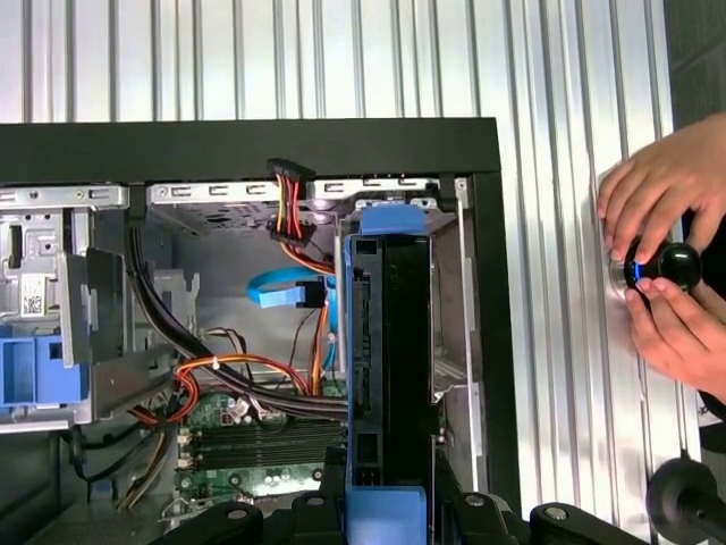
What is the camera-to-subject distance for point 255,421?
398 millimetres

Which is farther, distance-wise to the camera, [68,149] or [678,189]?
[678,189]

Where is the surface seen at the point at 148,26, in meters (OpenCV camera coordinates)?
(-0.213, -0.248, 0.438)

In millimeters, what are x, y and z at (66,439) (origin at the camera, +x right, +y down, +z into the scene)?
(-266, 145, 397)

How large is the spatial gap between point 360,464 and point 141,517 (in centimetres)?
33.4

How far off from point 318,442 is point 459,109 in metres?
0.36

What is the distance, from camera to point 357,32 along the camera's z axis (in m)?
0.46

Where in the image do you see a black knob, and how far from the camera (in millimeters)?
(672, 265), 415 millimeters

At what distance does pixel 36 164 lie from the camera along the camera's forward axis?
0.25 m

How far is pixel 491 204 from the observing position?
0.901ft

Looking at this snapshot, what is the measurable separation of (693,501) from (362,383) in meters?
0.48

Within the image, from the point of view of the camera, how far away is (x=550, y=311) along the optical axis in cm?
45.6

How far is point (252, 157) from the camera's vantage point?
26.4cm

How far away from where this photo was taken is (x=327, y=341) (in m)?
0.36

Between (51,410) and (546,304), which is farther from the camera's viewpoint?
(546,304)

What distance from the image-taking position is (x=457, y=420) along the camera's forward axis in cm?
38.8

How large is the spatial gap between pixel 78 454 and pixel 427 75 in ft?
1.61

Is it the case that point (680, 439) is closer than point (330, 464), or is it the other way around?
point (330, 464)
